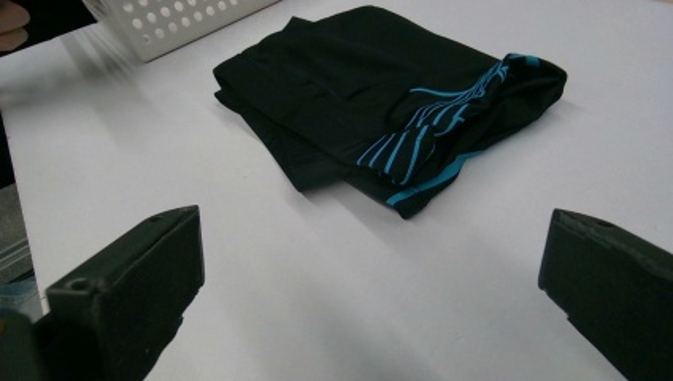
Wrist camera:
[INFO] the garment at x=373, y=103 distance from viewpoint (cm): 23.3
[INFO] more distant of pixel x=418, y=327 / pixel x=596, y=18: pixel x=596, y=18
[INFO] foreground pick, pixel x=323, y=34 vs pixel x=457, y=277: pixel x=457, y=277
